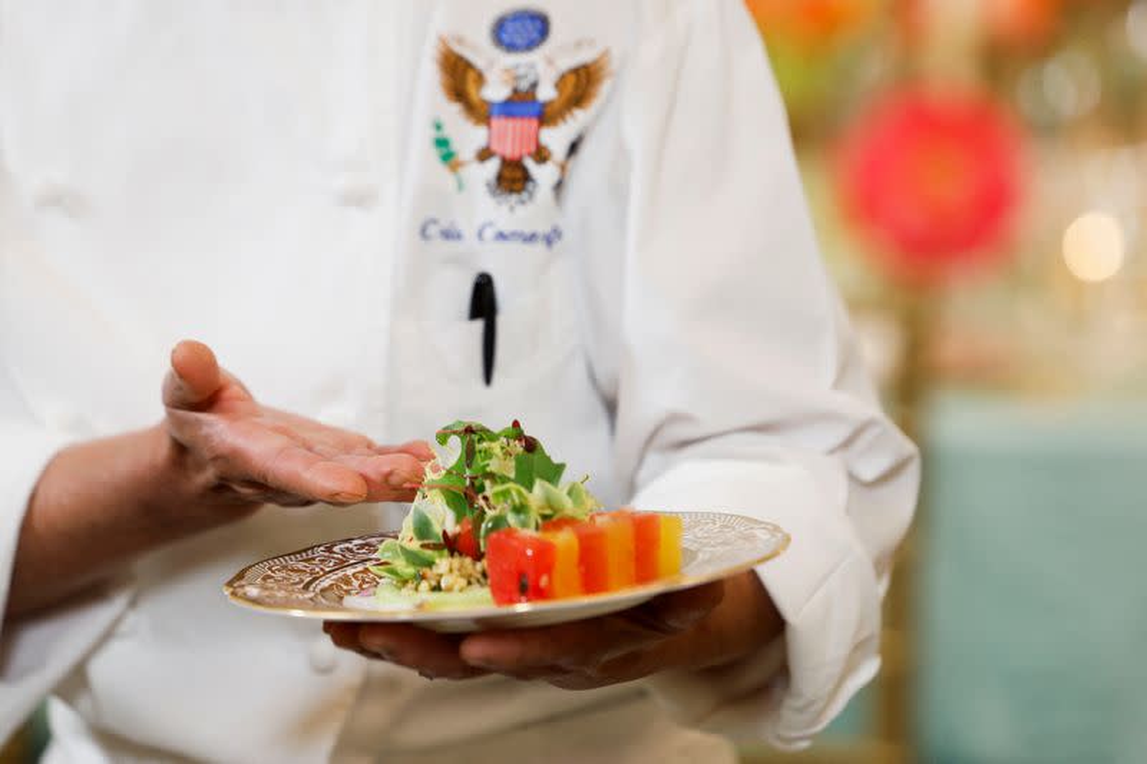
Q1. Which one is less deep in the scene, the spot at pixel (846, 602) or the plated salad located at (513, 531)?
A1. The plated salad located at (513, 531), I think.

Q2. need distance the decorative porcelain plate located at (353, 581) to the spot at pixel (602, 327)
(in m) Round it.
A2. Somewhere around 0.35 m.

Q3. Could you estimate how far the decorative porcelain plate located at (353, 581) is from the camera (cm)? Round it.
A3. Approximately 102 cm.

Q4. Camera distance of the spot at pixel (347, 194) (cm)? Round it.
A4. 126 cm.

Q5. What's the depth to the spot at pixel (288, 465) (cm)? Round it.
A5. The depth is 100 cm.

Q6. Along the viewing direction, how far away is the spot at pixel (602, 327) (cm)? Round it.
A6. I'd say 131 cm.

